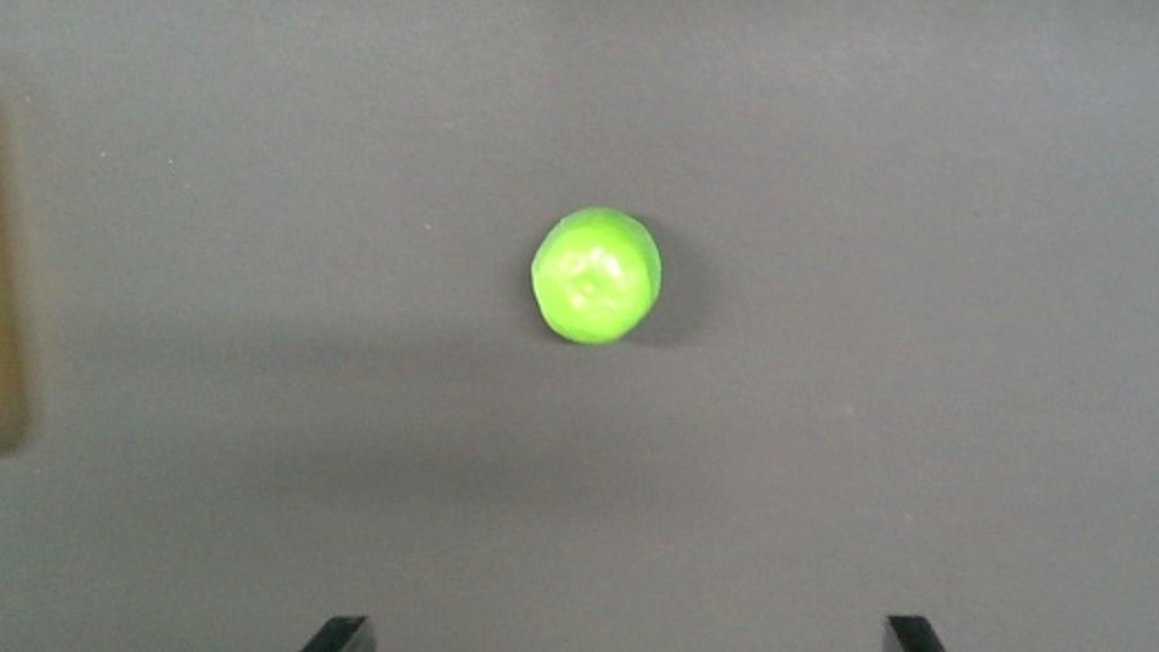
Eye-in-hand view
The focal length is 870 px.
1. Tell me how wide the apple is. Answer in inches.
About 3.0 in.
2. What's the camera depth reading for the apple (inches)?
About 18.7 in.
